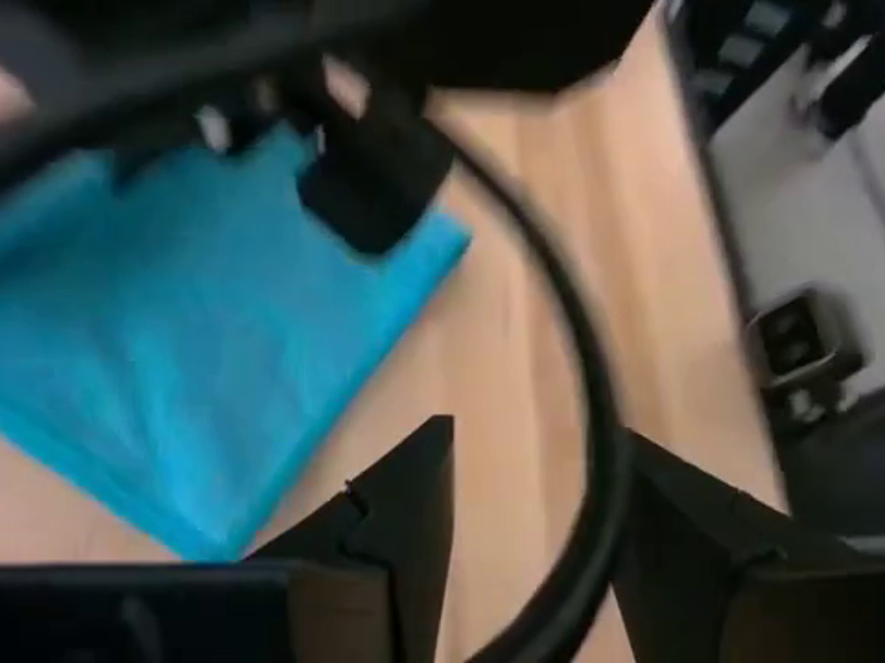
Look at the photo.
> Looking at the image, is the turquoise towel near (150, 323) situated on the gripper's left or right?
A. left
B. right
A
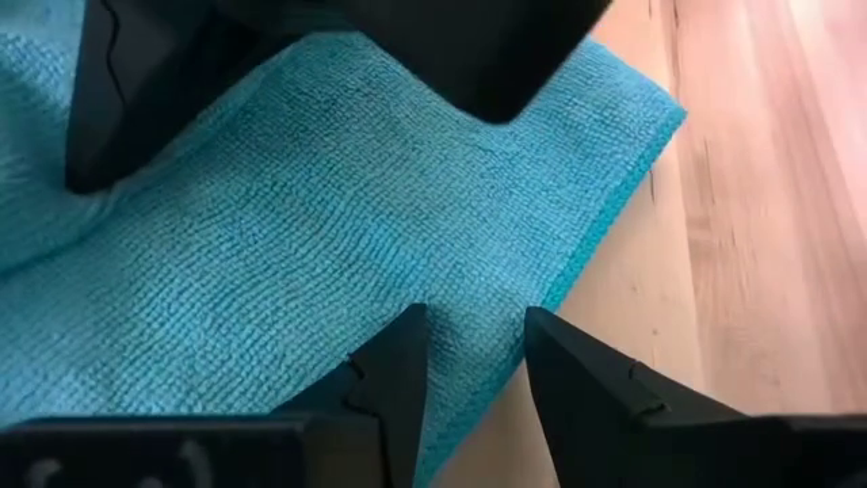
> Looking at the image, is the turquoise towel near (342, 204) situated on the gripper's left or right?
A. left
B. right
A
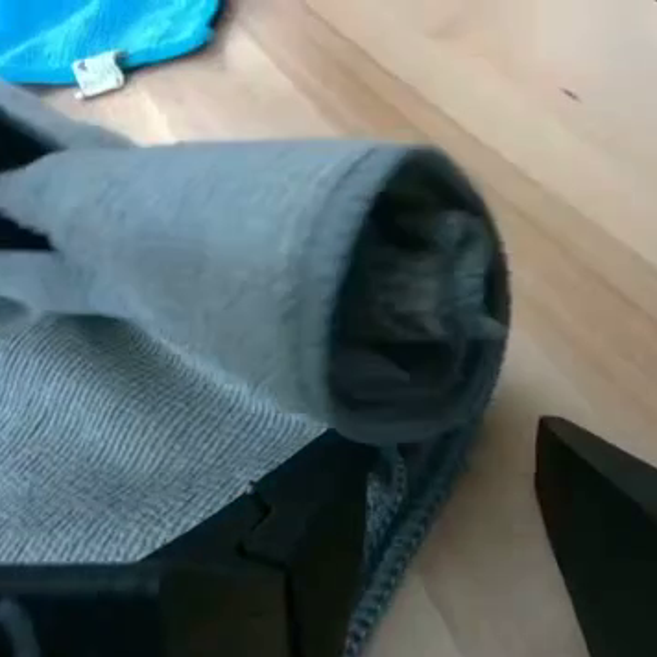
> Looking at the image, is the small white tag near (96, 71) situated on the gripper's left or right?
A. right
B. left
B
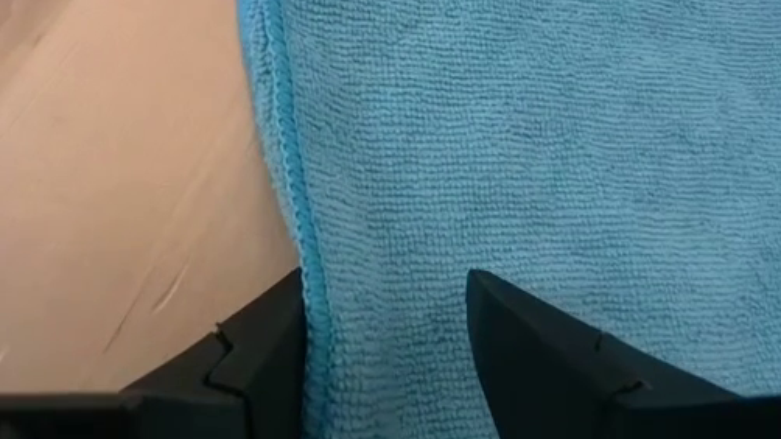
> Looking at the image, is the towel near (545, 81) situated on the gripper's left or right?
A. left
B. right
B
